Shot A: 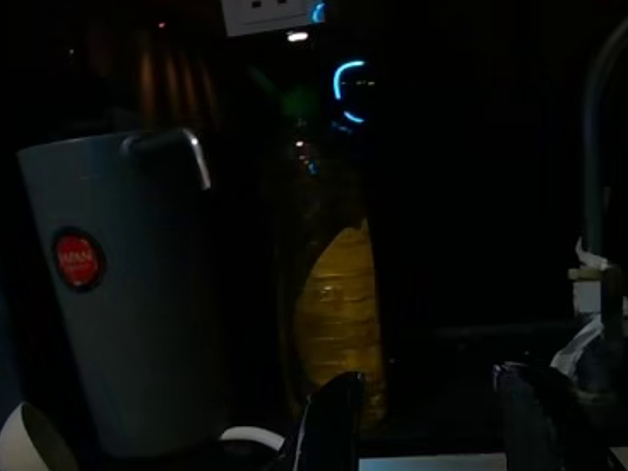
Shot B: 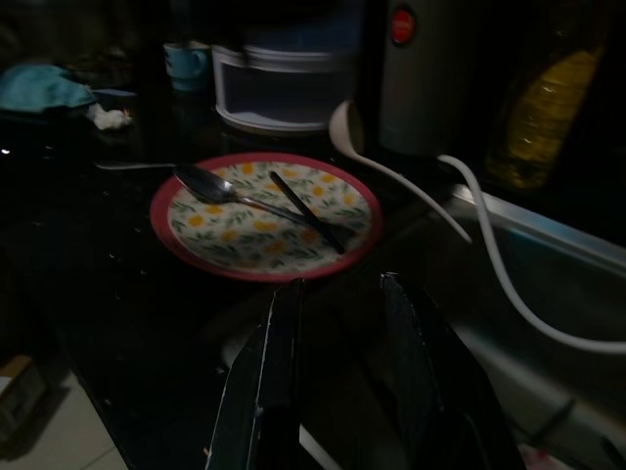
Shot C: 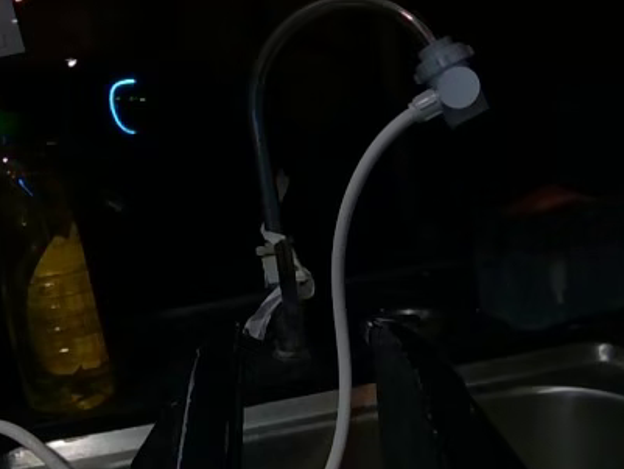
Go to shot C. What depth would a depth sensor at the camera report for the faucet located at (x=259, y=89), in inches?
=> 19.2 inches.
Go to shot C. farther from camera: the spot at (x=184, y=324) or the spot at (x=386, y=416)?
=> The spot at (x=184, y=324).
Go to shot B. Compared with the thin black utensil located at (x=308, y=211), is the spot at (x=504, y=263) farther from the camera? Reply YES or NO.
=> YES.
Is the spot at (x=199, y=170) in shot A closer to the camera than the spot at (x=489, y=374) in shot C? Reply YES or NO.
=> YES.
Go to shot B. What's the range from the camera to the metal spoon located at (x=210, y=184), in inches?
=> 15.0 inches.
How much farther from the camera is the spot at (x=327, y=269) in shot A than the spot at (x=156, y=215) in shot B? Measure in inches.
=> 6.8 inches.
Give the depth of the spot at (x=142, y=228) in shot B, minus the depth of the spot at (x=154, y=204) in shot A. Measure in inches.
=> -4.6 inches.
